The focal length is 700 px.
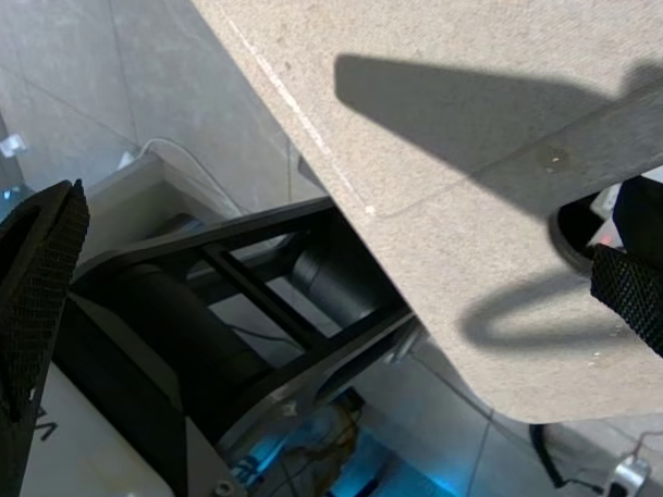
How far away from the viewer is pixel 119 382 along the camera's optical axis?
41.2cm

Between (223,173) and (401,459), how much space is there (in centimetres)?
92.3

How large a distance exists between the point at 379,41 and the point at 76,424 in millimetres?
307

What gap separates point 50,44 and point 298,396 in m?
1.854

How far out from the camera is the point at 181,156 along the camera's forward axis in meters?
1.863

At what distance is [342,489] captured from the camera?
2.194m

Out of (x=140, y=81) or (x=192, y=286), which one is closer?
(x=192, y=286)

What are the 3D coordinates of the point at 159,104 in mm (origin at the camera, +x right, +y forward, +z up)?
(-448, 1794, 373)

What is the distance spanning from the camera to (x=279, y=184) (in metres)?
1.637

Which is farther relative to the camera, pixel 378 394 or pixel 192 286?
pixel 378 394

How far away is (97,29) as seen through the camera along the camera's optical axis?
1796mm

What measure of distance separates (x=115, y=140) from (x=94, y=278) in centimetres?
170.1

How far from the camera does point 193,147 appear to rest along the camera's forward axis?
180.6 cm

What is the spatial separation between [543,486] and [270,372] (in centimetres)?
131.1

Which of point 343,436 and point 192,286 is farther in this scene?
point 343,436

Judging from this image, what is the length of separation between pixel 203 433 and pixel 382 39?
347mm

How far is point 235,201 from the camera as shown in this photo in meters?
1.794

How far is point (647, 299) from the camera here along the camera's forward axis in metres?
0.112

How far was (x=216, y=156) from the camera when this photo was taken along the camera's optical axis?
1754mm

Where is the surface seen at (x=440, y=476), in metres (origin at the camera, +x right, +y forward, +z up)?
(0.286, 1.914, -0.608)

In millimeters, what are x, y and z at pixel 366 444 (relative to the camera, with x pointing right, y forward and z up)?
(96, 2058, -564)
